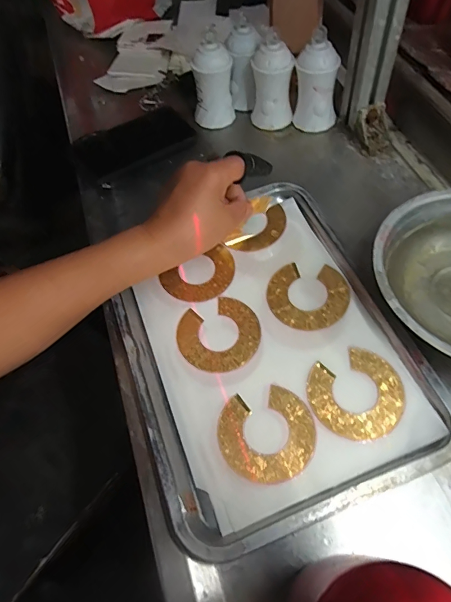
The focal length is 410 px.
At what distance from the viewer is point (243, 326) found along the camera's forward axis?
1.397 feet

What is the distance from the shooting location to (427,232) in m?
0.448

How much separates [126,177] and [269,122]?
0.710ft

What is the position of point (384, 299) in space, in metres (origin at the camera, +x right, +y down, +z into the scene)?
(0.145, -0.002, 0.375)

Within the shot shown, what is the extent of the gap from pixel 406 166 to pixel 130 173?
0.363m

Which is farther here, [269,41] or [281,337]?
[269,41]

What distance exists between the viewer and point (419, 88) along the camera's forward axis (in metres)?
0.551

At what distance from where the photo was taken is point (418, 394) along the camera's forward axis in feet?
1.209

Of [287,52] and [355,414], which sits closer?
[355,414]

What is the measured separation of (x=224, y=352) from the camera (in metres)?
0.411

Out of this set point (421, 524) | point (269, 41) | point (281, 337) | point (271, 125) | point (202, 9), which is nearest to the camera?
point (421, 524)

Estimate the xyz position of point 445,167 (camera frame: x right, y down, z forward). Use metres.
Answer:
(0.295, -0.179, 0.553)

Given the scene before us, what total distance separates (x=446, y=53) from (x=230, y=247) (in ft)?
1.529

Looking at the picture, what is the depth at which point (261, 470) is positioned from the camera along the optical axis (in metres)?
0.350

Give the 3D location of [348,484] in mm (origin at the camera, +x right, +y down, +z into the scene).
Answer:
(100, 149, 334)

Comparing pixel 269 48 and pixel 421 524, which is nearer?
pixel 421 524

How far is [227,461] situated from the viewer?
0.356 metres

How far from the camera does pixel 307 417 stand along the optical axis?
0.371 meters

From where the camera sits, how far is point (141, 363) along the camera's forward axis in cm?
39.6

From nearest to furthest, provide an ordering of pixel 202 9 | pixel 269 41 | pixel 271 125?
pixel 269 41
pixel 271 125
pixel 202 9

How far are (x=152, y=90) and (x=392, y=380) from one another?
560 mm

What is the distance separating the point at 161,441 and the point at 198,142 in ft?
1.374

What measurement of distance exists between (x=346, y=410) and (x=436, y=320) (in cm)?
13.4
